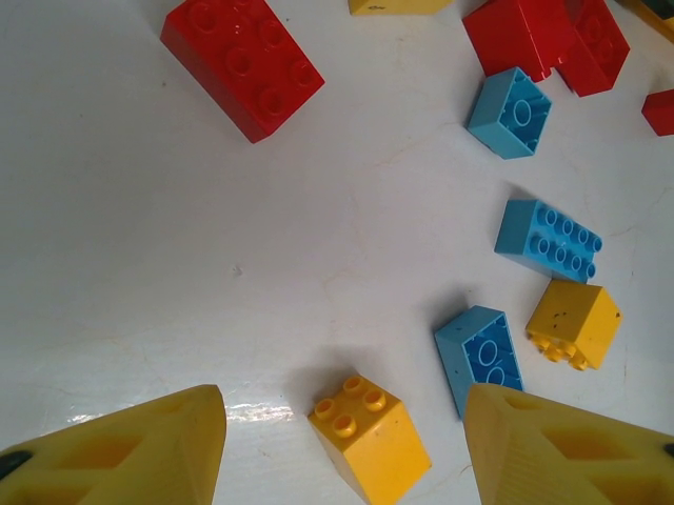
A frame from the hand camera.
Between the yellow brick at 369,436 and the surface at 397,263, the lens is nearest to the yellow brick at 369,436.
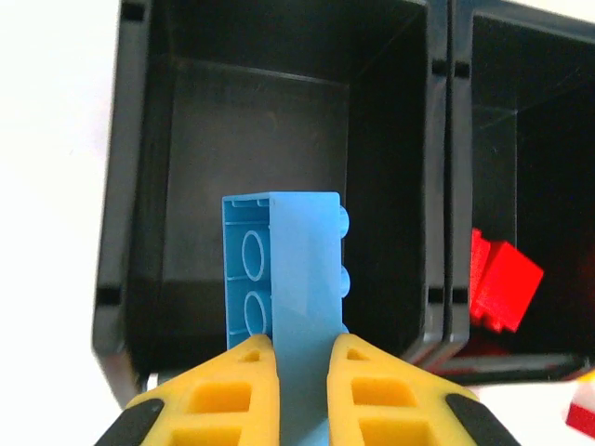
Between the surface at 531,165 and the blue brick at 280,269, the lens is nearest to the blue brick at 280,269.
